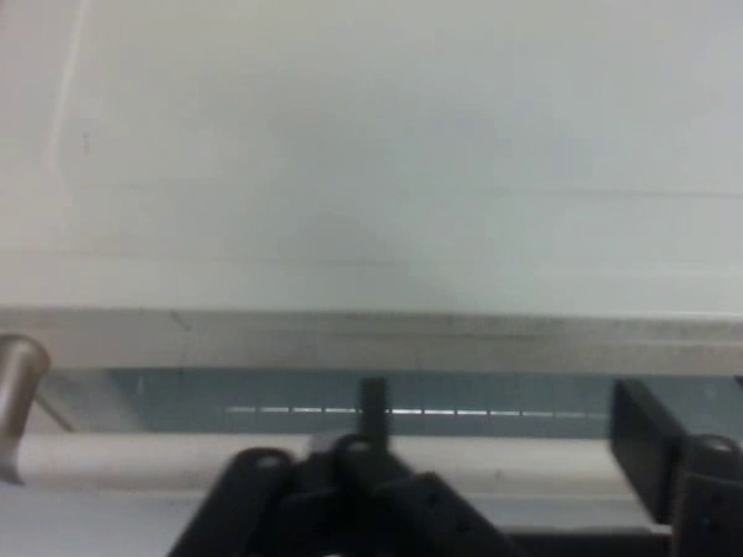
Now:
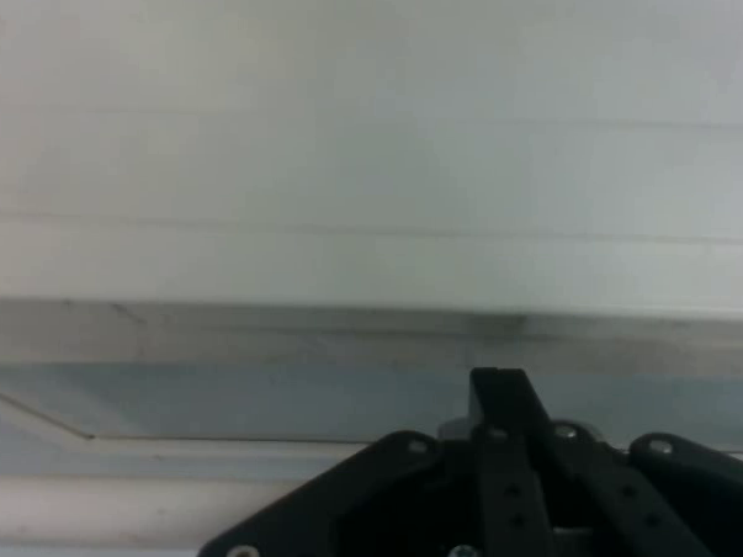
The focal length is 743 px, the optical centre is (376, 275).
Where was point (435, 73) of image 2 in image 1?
[386, 161]
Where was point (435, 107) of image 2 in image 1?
[386, 183]
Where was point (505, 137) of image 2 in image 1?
[433, 201]
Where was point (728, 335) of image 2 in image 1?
[589, 331]
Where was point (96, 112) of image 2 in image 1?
[158, 189]
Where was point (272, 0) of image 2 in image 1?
[276, 116]
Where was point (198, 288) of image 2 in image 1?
[227, 300]
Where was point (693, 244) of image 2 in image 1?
[559, 269]
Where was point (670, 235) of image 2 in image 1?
[544, 263]
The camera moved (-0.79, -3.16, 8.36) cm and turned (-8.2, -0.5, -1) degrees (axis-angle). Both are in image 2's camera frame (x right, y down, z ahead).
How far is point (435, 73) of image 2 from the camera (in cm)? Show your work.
Same point in image 1: (386, 161)
Lens distortion: small
Without the rotation = (386, 161) rotated by (8.2, 0.5, 1) degrees = (396, 49)
Shift in x = 396 - 435 = -39 px
Pixels from centre = 396 - 376 = 20 px
Depth = (focal length * move right - pixels from centre * move ahead) / shift = (743 * (-0.79) - 20 * 8.36) / (-39) = (-586.97 - 167.2) / (-39) = -754.17 / (-39) = 19.3 cm
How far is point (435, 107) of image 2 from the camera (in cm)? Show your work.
Same point in image 1: (386, 183)
Lens distortion: small
Without the rotation = (386, 183) rotated by (8.2, 0.5, 1) degrees = (395, 73)
Shift in x = 395 - 435 = -40 px
Pixels from centre = 395 - 376 = 19 px
Depth = (focal length * move right - pixels from centre * move ahead) / shift = (743 * (-0.79) - 19 * 8.36) / (-40) = (-586.97 - 158.84) / (-40) = -745.81 / (-40) = 18.6 cm
